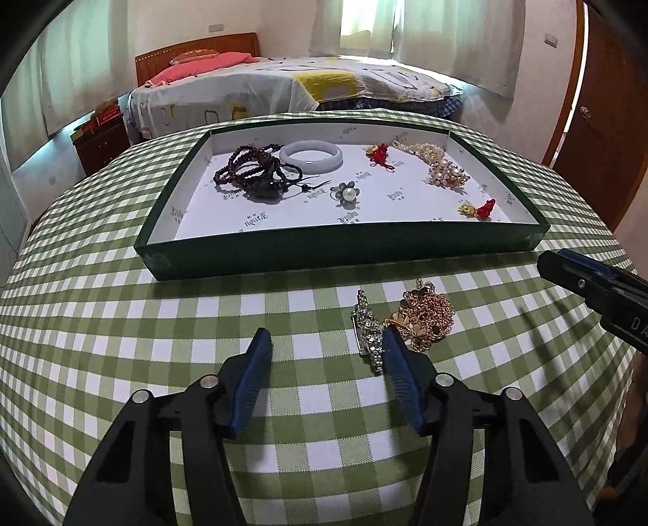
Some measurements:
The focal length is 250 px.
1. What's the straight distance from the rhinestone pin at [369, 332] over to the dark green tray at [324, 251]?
Approximately 0.053 m.
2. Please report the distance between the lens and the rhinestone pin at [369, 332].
Approximately 0.126 m.
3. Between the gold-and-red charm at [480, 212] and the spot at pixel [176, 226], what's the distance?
Approximately 0.274 m.
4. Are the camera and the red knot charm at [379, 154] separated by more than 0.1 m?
Yes.
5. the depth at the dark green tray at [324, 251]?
Approximately 0.146 m.
